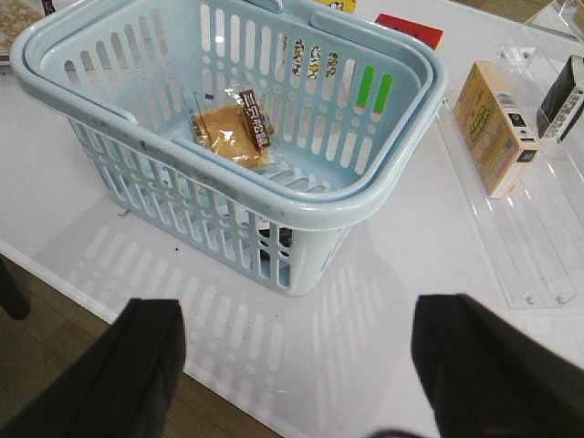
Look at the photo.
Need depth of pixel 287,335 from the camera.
41.8 centimeters.
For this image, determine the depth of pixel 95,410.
6.8 centimeters.
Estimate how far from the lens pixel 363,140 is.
47.3 centimeters.
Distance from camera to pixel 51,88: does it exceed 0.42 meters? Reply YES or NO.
NO.
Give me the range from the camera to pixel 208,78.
53.7 centimeters.
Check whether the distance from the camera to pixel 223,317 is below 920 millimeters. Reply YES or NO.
YES.
